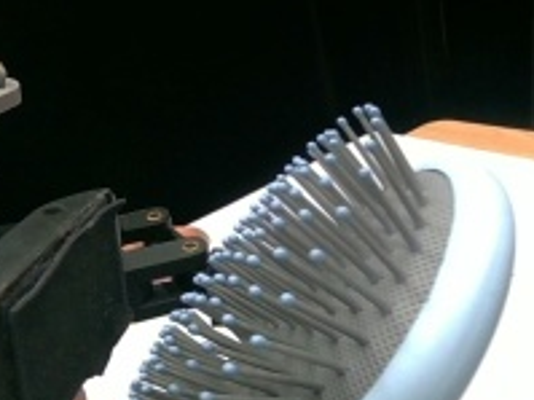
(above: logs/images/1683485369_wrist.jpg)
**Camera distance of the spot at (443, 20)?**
4.7 ft.

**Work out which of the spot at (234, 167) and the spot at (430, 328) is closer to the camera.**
The spot at (430, 328).

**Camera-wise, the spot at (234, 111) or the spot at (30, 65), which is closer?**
The spot at (30, 65).

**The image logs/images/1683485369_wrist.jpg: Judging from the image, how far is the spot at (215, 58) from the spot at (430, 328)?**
3.9 ft.

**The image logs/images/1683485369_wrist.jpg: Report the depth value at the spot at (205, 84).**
4.1 ft.

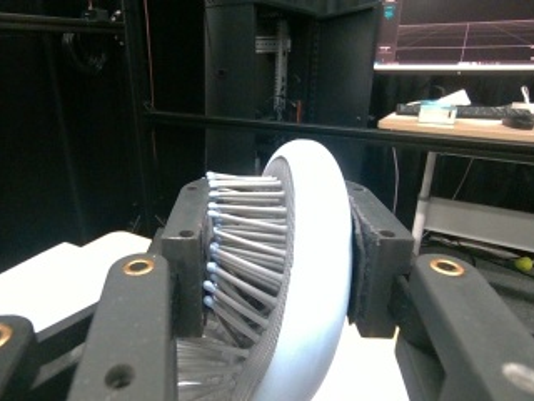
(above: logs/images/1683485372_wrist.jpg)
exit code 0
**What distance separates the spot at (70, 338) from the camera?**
0.2 ft.

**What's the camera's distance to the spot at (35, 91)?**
3.6 ft.

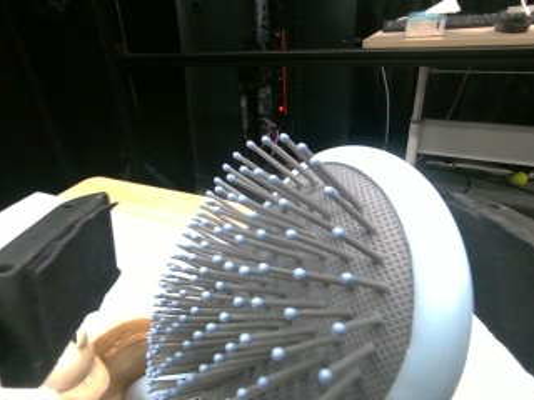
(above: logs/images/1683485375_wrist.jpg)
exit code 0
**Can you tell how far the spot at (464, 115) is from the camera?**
5.4 ft.

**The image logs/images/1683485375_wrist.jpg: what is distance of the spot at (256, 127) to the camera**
6.1 ft.

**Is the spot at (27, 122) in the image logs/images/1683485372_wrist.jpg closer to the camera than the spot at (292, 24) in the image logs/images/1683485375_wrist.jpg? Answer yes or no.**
Yes.

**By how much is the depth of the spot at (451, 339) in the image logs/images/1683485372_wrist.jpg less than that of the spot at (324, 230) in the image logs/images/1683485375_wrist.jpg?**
0.1 ft.

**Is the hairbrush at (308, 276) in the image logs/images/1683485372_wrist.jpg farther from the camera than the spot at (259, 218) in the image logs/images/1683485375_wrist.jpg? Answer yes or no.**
No.

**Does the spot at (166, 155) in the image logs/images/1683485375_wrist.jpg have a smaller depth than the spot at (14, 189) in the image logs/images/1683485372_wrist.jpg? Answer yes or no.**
No.

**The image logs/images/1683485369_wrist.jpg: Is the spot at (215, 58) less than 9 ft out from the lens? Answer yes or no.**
Yes.

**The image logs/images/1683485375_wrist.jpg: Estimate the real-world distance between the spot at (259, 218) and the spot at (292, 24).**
6.2 ft.

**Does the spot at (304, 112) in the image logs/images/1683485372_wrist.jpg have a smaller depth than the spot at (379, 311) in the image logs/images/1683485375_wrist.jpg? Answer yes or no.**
No.

